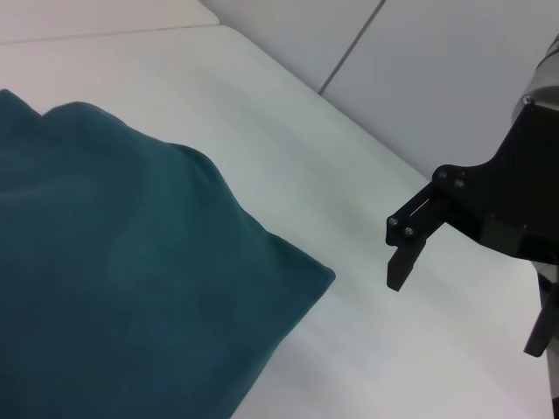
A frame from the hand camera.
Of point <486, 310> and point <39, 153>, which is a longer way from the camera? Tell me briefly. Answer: Of point <486, 310> and point <39, 153>, the one with the larger depth is point <486, 310>.
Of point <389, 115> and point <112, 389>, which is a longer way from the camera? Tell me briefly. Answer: Of point <389, 115> and point <112, 389>, the one with the larger depth is point <389, 115>.
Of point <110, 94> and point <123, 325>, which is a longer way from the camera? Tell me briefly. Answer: Of point <110, 94> and point <123, 325>, the one with the larger depth is point <110, 94>.
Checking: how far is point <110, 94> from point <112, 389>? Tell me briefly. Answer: Taking depth into account, point <110, 94> and point <112, 389> are 29.3 centimetres apart.
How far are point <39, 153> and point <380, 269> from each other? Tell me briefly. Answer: The actual distance between point <39, 153> and point <380, 269> is close to 31.6 centimetres.
